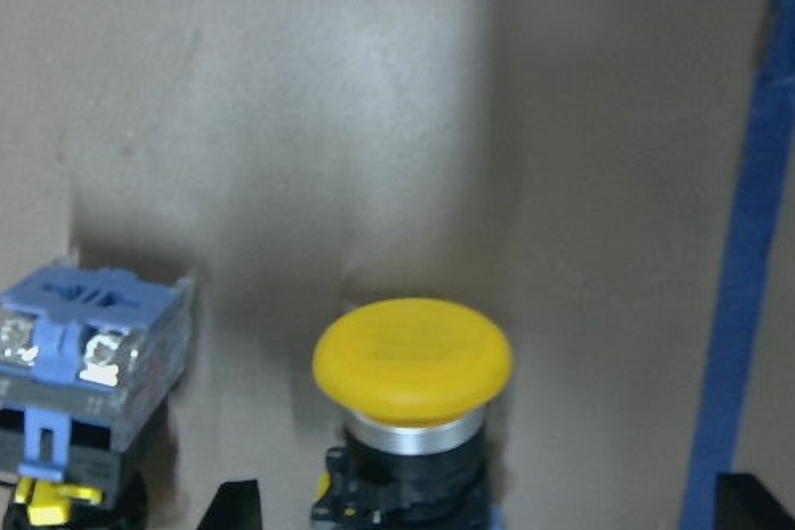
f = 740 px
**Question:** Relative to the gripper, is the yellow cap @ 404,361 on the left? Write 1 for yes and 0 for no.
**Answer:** 1

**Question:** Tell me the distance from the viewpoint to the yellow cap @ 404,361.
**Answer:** The camera is separated from the yellow cap @ 404,361 by 14.4 centimetres.

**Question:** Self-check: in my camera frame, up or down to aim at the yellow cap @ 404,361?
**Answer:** In the wrist camera frame, the gripper points at the yellow cap @ 404,361 by going up.

